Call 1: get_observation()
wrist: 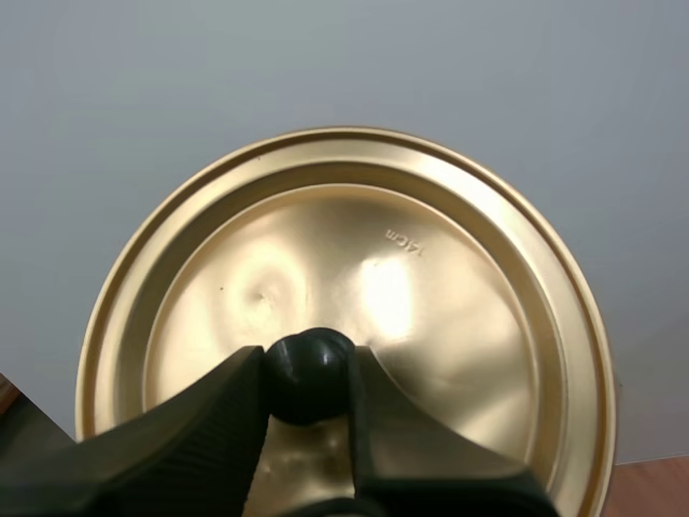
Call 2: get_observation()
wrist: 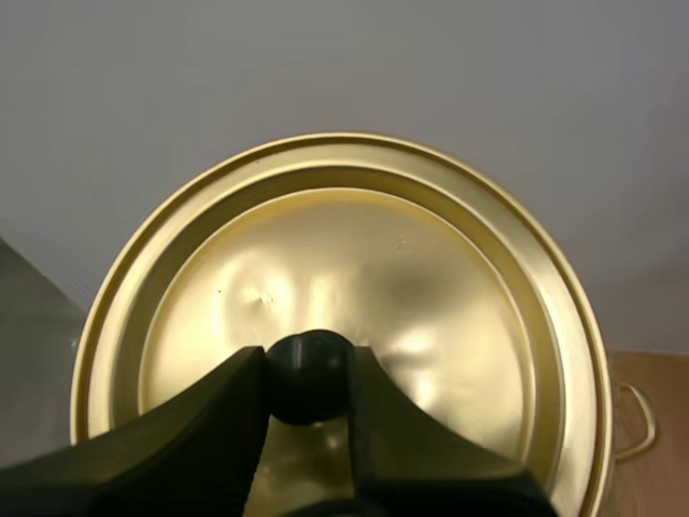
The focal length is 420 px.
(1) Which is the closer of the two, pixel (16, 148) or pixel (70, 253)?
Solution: pixel (16, 148)
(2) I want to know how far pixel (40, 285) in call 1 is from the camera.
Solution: around 38.8 cm
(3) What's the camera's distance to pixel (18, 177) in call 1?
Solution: around 32.9 cm
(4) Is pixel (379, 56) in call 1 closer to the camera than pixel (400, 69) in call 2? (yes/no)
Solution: no
